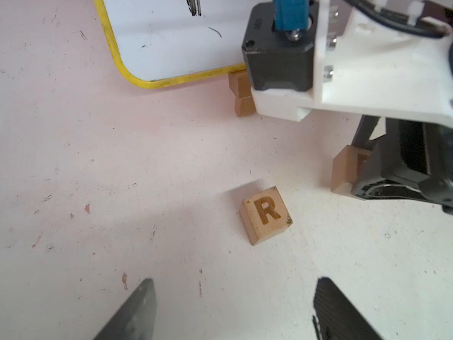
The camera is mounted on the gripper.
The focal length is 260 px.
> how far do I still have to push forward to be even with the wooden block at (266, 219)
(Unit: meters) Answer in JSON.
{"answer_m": 0.085}
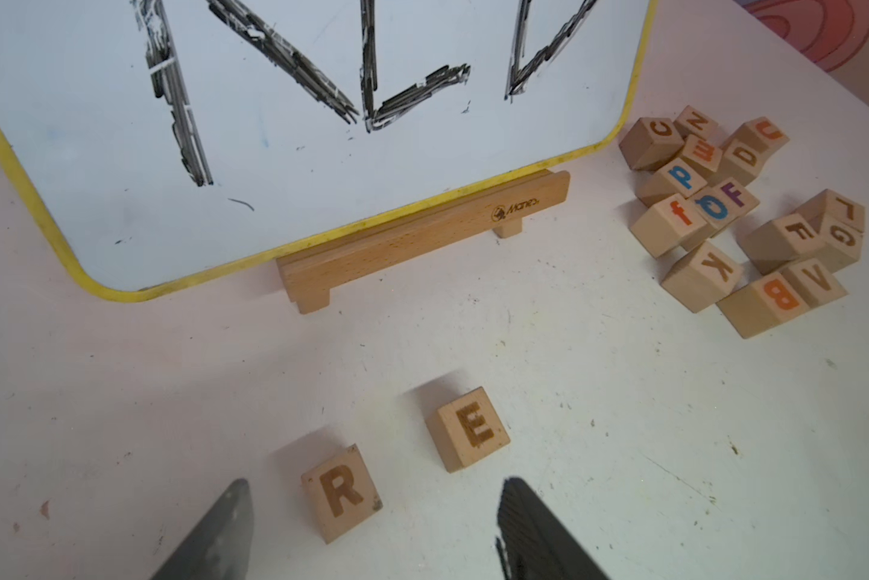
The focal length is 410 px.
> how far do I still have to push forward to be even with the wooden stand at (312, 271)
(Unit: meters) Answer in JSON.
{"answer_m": 0.124}
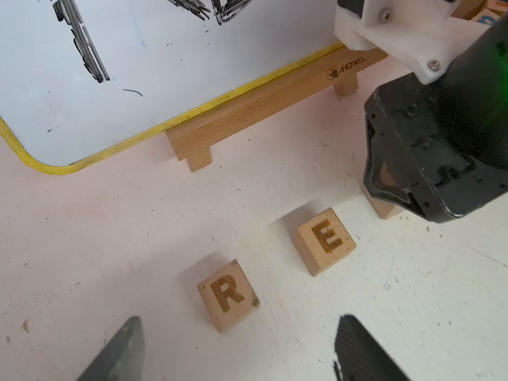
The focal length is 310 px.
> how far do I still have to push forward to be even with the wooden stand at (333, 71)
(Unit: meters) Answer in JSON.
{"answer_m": 0.181}
